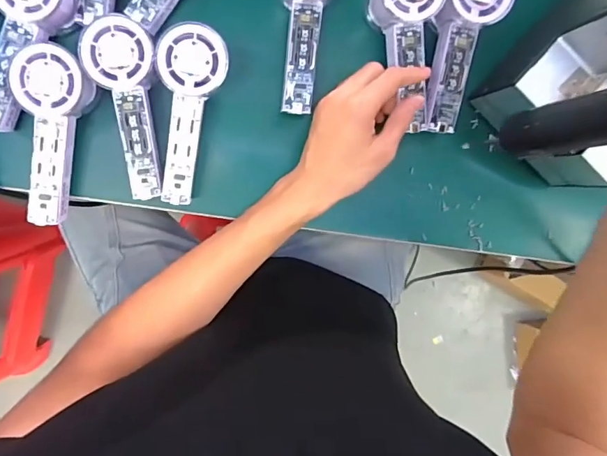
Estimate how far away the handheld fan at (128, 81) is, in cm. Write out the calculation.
Opposite edges: (93, 20), (159, 194)
Physical size ≈ 16.0 cm
Size in pixels = √((159 - 93)² + (194 - 20)²) = 186 px
Focal length ≈ 450 px
Depth = focal length · physical size / size in pixels = 450 · 16.0 / 186 = 38.7 cm
